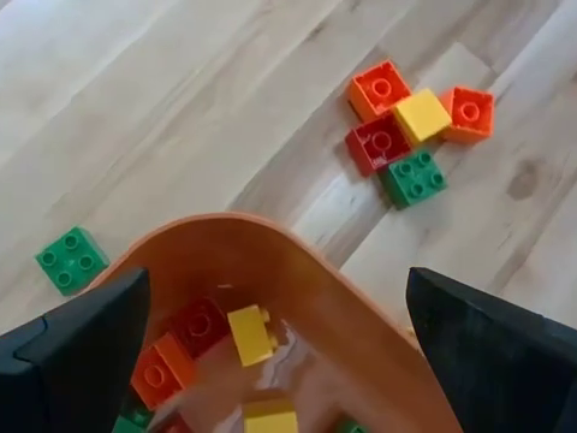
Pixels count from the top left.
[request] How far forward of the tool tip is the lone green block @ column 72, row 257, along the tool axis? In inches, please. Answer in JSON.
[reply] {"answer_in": 4.8}
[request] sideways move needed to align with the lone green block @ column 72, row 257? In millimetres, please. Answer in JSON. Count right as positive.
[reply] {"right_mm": -119}
